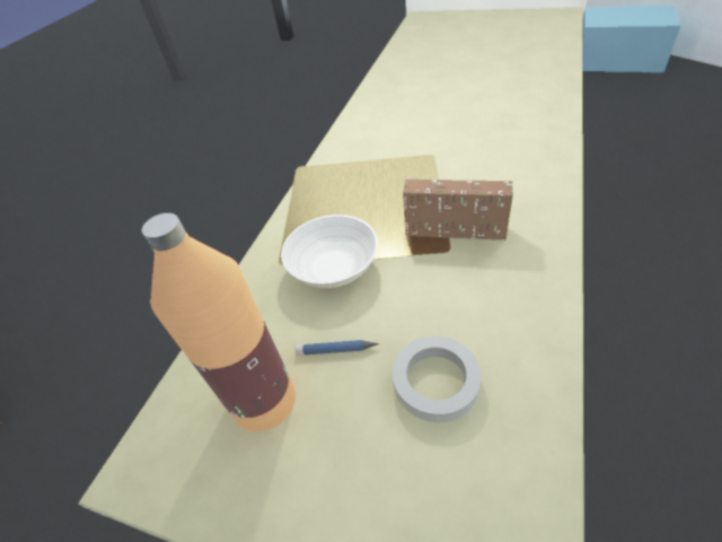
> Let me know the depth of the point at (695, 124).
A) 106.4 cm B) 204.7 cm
B) 204.7 cm
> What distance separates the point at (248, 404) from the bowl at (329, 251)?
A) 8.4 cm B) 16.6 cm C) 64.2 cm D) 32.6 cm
D) 32.6 cm
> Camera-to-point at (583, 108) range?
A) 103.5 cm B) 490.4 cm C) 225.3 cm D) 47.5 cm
C) 225.3 cm
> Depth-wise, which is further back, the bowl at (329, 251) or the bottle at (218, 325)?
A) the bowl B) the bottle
A) the bowl
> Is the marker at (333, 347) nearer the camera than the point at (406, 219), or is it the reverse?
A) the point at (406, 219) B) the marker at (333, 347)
B) the marker at (333, 347)
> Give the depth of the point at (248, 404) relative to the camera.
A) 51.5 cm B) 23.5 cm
A) 51.5 cm
